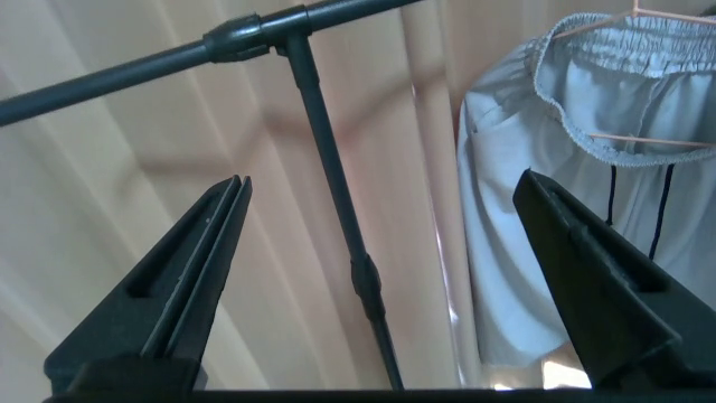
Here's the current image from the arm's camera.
Q: What is the true 3D distance from point (476, 162) to point (378, 206)?
A: About 17.4 centimeters
Q: Between point (235, 138) and point (384, 179), how far is it?
A: About 23.9 centimeters
Q: Can you tell how far point (235, 138) is from the camera?
A: About 52.9 centimeters
Q: Report the depth value at point (349, 108).
A: About 54.5 centimeters
Q: Is point (378, 206) nearer than 130 centimeters to the camera or not? True or false?
A: True
Q: Quick one: point (412, 279) or point (476, 162), which is farther out from the camera?
A: Point (412, 279)
